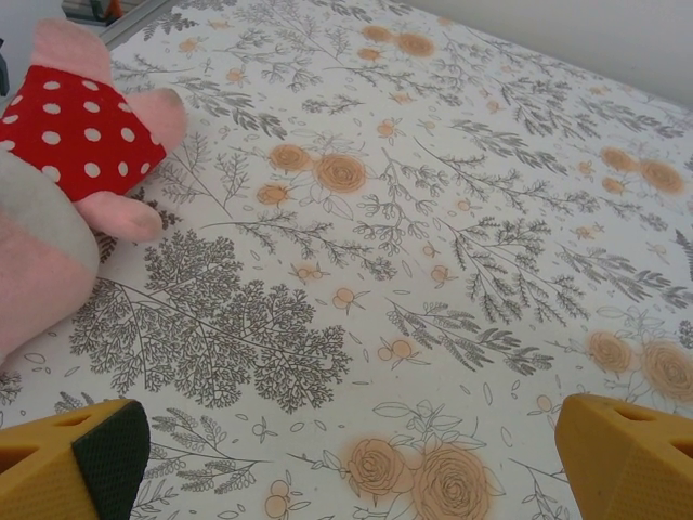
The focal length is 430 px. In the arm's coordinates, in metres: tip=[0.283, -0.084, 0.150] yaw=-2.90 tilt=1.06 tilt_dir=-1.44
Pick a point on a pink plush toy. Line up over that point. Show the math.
Pink plush toy: pixel (80, 141)
Where the gripper would land: (300, 495)
Offset right in the image ≈ -0.133 m
Offset up in the image ≈ 0.162 m
Image right, in the arm's axes = (cos(yaw), sin(yaw)) = (cos(-2.90), sin(-2.90)) = (-0.971, -0.239)
Image up, in the arm's axes = (-sin(yaw), cos(yaw)) = (0.239, -0.971)
Move = offset right × image right + offset up × image up = -0.133 × (-0.971, -0.239) + 0.162 × (0.239, -0.971) = (0.168, -0.126) m
Target = tip + move = (0.283, -0.084) + (0.168, -0.126) = (0.451, -0.210) m
Distance to move = √(0.168² + (-0.126)²) = 0.210 m
Lined up to begin with (within 0.02 m)? 0.210 ≥ 0.02, so no
